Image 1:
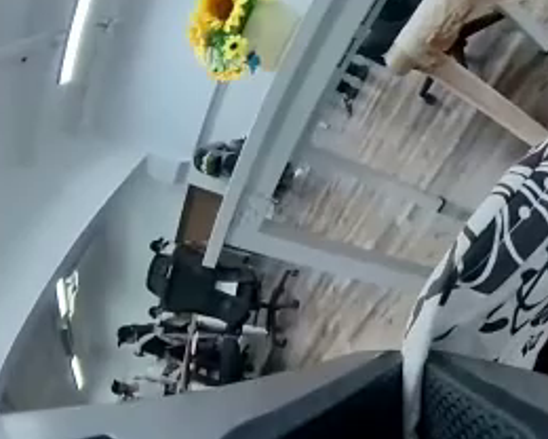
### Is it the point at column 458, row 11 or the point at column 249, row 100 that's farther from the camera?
The point at column 249, row 100.

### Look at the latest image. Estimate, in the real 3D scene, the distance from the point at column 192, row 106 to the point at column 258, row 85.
0.98 m.

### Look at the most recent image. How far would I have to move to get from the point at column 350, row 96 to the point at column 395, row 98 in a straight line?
1.16 m.

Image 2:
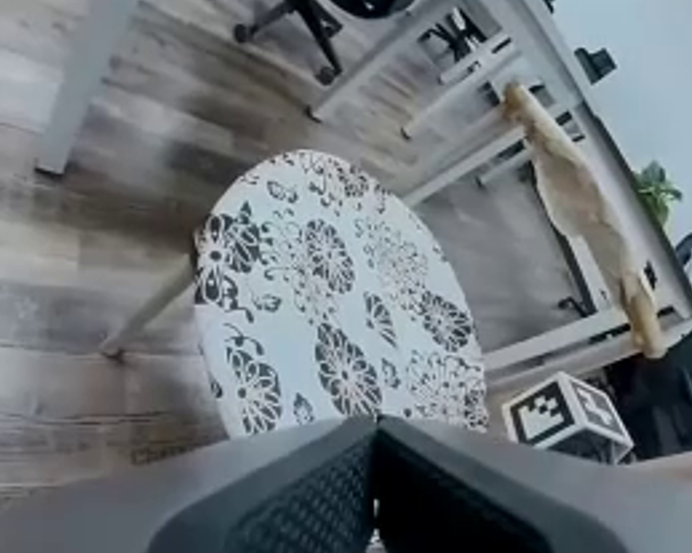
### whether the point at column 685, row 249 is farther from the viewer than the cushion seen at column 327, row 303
Yes.

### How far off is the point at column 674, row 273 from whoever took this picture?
0.91 m.

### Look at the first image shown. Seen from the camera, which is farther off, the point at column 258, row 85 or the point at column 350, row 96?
The point at column 258, row 85.

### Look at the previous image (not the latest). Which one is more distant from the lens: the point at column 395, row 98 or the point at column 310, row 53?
The point at column 395, row 98.

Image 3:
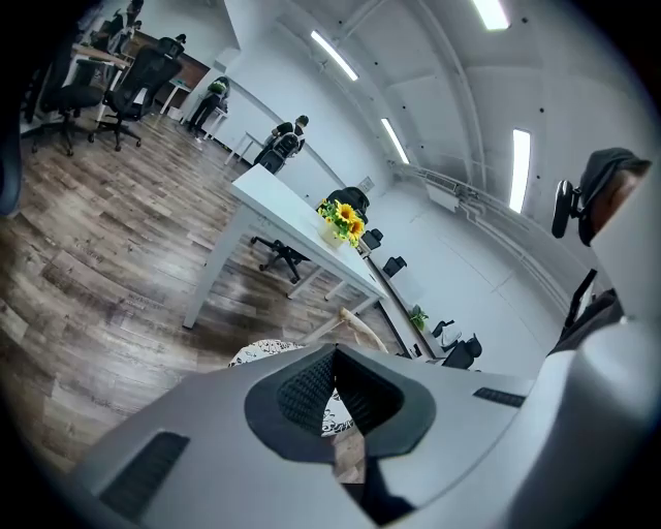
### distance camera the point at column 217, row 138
2.68 m.

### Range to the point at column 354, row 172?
4.26 m.

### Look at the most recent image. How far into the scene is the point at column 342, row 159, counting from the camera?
3.92 m.

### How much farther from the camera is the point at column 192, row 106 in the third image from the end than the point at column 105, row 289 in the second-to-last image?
4.06 m.

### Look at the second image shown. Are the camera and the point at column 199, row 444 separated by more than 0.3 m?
Yes.

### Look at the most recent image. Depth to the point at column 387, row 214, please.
4.42 m.

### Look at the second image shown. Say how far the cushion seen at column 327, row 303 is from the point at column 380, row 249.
0.13 m.

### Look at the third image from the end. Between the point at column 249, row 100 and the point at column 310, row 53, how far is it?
4.53 m.

